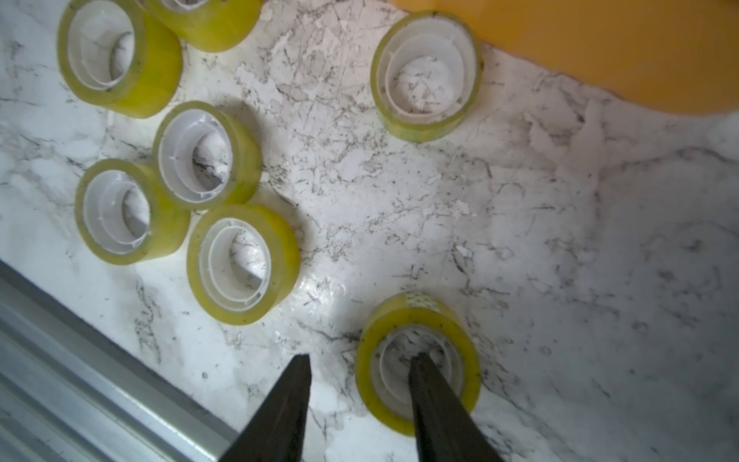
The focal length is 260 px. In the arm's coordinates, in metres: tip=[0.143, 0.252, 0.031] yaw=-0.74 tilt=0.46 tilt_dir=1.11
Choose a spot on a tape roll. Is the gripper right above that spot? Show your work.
Tape roll: at (415, 314)
Going straight down, the gripper lands at: (365, 364)
Offset right in the picture ≈ 0.019 m
Offset up in the picture ≈ 0.020 m
Picture right, in the arm's axes = (cos(yaw), sin(yaw)) = (cos(-0.74), sin(-0.74)) = (0.738, -0.674)
Picture up, in the arm's axes = (-sin(yaw), cos(yaw)) = (0.674, 0.738)
Move = offset right × picture right + offset up × picture up = 0.019 × (0.738, -0.674) + 0.020 × (0.674, 0.738) = (0.028, 0.002) m
Goal = tip + move = (0.143, 0.252) + (0.028, 0.002) = (0.171, 0.254) m
Length of the move = √(0.028² + 0.002²) = 0.028 m
Lined up (within 0.02 m)? 0.028 ≥ 0.02, so no
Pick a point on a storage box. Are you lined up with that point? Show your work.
Storage box: at (600, 44)
Going straight down, the gripper lands at: (365, 364)
Offset right in the picture ≈ 0.089 m
Offset up in the picture ≈ 0.116 m
Picture right, in the arm's axes = (cos(yaw), sin(yaw)) = (cos(-0.74), sin(-0.74)) = (0.738, -0.674)
Picture up, in the arm's axes = (-sin(yaw), cos(yaw)) = (0.674, 0.738)
Move = offset right × picture right + offset up × picture up = 0.089 × (0.738, -0.674) + 0.116 × (0.674, 0.738) = (0.144, 0.026) m
Goal = tip + move = (0.143, 0.252) + (0.144, 0.026) = (0.287, 0.278) m
Length of the move = √(0.144² + 0.026²) = 0.146 m
Lined up (within 0.02 m)? 0.146 ≥ 0.02, so no
